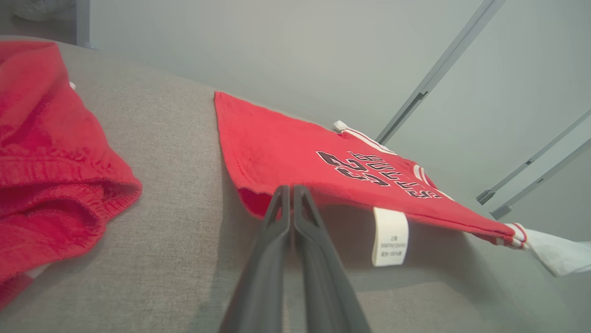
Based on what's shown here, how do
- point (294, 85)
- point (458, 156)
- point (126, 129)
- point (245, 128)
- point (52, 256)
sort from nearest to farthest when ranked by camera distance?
point (52, 256) < point (126, 129) < point (245, 128) < point (294, 85) < point (458, 156)

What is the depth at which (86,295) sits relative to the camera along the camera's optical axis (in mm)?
126

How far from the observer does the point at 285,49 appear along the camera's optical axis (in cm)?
67.3

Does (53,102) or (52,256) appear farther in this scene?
(53,102)

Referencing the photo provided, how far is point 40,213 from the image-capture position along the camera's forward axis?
5.15 inches

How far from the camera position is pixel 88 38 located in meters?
0.57

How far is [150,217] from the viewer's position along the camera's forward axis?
0.572 feet

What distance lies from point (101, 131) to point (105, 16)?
0.59m

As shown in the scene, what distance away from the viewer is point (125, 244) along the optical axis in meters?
0.15

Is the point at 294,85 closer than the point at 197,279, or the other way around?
the point at 197,279

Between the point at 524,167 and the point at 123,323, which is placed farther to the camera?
the point at 524,167

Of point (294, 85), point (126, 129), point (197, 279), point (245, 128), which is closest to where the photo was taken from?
point (197, 279)

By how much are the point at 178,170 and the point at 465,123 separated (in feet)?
3.60

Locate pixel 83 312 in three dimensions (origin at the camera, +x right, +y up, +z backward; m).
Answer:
(-0.119, -0.082, -0.120)

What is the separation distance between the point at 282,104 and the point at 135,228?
2.216ft

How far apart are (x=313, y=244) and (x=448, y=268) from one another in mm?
334

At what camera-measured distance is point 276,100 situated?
2.536 feet

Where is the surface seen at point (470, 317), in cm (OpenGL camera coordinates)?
(21.3, -18.3, -26.5)

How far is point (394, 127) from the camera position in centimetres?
92.0

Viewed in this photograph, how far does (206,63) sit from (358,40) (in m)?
0.44

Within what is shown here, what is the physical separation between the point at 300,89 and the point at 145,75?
50.1cm

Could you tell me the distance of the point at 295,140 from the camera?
0.35 metres

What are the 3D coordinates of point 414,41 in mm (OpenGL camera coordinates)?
(365, 383, -712)
